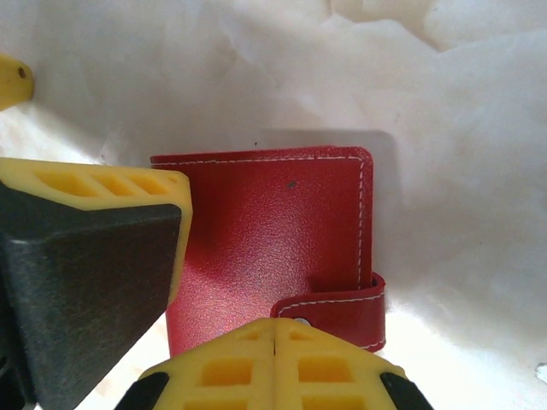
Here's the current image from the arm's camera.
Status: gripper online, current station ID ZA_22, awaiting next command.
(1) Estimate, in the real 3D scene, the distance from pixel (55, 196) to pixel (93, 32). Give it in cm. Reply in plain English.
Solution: The straight-line distance between pixel (55, 196) and pixel (93, 32) is 10.5 centimetres.
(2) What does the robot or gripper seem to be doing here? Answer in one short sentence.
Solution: It seems to be reaching for a red wallet.
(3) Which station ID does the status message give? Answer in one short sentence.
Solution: The station ID is ZA_22.
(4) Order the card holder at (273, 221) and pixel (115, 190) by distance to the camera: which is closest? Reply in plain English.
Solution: Looking at the card holder at (273, 221) and pixel (115, 190), what sits nearer the lens is pixel (115, 190).
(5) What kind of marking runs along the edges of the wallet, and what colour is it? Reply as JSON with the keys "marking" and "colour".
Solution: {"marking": "stitching", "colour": "white"}
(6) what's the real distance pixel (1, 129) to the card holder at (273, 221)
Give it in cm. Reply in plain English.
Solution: A straight line from pixel (1, 129) to the card holder at (273, 221) would be 15.0 centimetres long.
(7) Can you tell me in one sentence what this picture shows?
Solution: A red leather-look wallet with a snap strap lies on a pale, crinkled surface, with yellow and black gripper fingers in front of it.
